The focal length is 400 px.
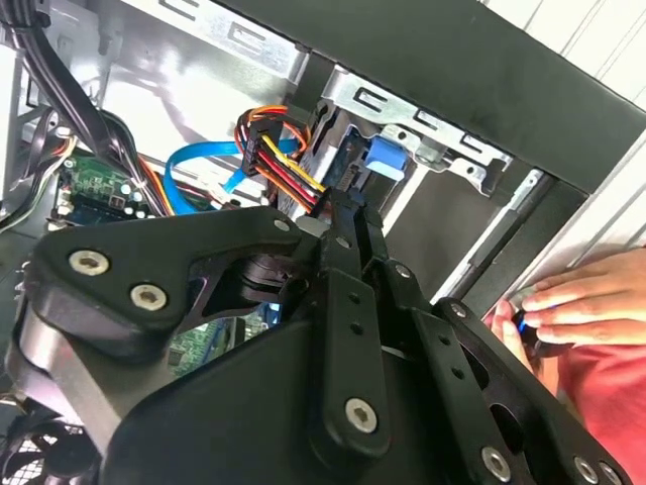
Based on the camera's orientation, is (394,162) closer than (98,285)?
No

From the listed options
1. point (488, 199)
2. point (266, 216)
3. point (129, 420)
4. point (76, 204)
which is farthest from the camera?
point (76, 204)

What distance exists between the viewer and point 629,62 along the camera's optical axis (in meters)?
0.315

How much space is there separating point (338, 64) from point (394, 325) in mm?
88

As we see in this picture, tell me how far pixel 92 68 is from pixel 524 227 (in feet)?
0.801

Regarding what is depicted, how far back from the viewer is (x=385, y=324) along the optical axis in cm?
11.0

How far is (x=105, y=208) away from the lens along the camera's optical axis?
1.040 feet

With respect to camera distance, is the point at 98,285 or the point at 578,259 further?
the point at 578,259

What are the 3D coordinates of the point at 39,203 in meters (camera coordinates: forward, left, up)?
(0.320, 0.227, 0.030)

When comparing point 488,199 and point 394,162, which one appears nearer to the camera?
point 394,162

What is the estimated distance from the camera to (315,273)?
104 millimetres

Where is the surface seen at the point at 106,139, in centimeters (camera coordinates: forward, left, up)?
(20.3, 10.9, 5.1)

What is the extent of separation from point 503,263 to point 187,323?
14.6 cm

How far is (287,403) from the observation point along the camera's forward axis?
67mm

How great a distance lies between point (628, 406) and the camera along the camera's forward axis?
0.540m

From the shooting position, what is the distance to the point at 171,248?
0.082 m

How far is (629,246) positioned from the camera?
0.415m

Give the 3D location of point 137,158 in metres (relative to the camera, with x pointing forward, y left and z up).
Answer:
(0.245, 0.113, 0.051)

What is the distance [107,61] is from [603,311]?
44.0 centimetres

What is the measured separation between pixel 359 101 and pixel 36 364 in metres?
0.122

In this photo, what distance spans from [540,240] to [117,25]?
0.806 ft

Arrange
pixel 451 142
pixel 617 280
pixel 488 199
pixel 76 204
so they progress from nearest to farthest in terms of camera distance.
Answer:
pixel 451 142, pixel 488 199, pixel 76 204, pixel 617 280

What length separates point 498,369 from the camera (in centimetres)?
10.0
